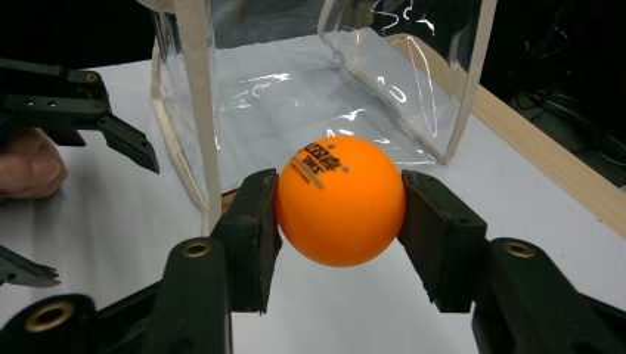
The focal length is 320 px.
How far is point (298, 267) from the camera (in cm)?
24.6
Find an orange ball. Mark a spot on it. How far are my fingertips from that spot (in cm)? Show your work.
Where the fingertips would meet: pixel (337, 195), depth ≈ 11.2 cm
Orange ball: pixel (340, 199), depth ≈ 6.9 cm
Ahead = object depth − fingertip depth = 6.9 − 11.2 = -4.3 cm
Right of the fingertips ≈ -0.3 cm
Down from the fingertips ≈ -0.2 cm
Straight-line distance = √(ahead² + right² + down²) = √((-4.3)² + (-0.3)² + (-0.2)²) = 4.3 cm
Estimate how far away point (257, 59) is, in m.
0.423
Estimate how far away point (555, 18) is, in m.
1.424
